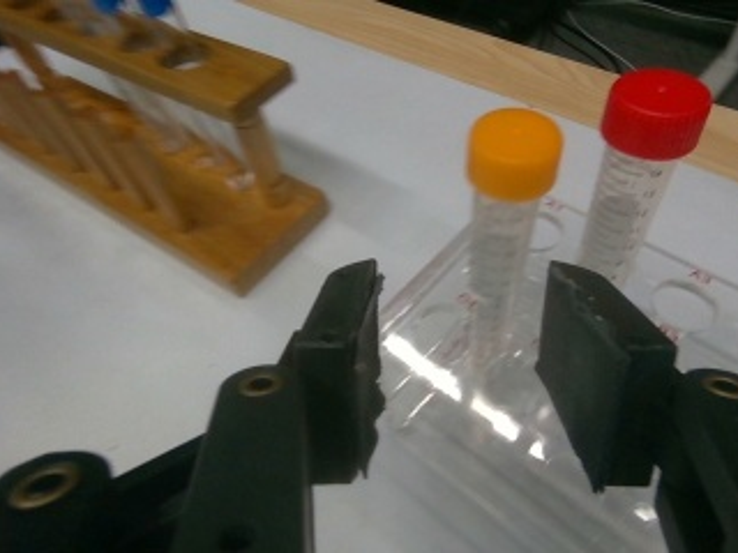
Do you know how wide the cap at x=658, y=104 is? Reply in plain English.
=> The real width of the cap at x=658, y=104 is roughly 0.019m.
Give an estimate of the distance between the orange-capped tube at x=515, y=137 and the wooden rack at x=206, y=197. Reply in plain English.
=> Going straight from the orange-capped tube at x=515, y=137 to the wooden rack at x=206, y=197 covers 0.199m.
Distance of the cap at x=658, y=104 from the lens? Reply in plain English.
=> The z-distance from the camera to the cap at x=658, y=104 is 0.103m.
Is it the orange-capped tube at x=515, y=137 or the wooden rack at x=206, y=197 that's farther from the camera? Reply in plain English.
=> Between the orange-capped tube at x=515, y=137 and the wooden rack at x=206, y=197, the more distant from the lens is the wooden rack.
